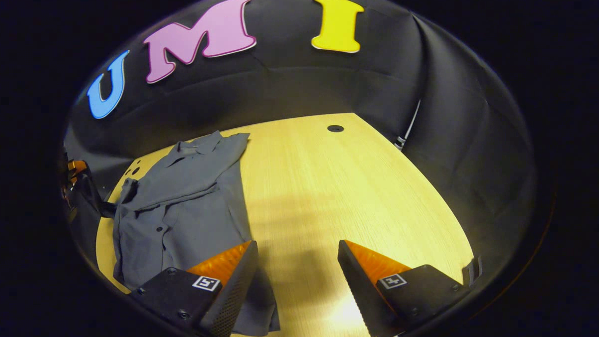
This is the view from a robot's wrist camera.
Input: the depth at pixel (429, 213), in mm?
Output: 215 millimetres
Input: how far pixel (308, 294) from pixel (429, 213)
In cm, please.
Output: 25.9 centimetres
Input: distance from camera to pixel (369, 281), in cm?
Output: 6.6 centimetres
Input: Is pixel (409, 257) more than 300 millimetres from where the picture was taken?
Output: No
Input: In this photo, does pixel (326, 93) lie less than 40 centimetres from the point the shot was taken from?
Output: No
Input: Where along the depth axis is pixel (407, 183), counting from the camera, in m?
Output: 0.283 metres
